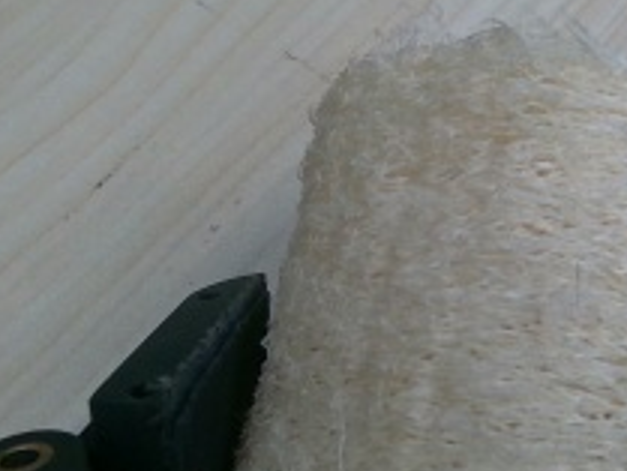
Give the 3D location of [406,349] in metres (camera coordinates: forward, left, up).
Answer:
(0.063, -0.009, -0.011)

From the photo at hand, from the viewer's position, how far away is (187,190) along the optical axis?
14.2 cm

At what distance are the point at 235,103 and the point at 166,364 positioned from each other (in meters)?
0.088

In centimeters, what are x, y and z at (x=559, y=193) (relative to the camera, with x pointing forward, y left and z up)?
(6.4, -2.5, 0.4)

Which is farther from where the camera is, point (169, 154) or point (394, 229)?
point (169, 154)

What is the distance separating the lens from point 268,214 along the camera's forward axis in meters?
0.137

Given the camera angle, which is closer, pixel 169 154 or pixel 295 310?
pixel 295 310

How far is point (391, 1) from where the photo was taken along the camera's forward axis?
0.509 feet

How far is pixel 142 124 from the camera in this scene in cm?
15.1

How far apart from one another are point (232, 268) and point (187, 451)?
67 millimetres

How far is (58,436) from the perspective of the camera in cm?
7.2

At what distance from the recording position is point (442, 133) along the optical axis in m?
0.071

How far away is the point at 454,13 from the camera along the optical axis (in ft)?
0.496

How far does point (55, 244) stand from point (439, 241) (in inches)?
3.89

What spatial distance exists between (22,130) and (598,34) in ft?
0.423

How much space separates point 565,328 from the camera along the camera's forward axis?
5.9 centimetres

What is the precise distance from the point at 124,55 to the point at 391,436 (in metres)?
0.126

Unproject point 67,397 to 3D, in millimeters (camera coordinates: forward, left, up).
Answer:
(128, 44, -30)

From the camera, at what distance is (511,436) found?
0.056m

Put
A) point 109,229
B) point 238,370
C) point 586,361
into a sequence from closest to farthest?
point 586,361, point 238,370, point 109,229

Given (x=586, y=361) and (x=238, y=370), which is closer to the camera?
(x=586, y=361)

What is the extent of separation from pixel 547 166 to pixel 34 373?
10.5 centimetres

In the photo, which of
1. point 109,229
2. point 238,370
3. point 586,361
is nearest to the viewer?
point 586,361
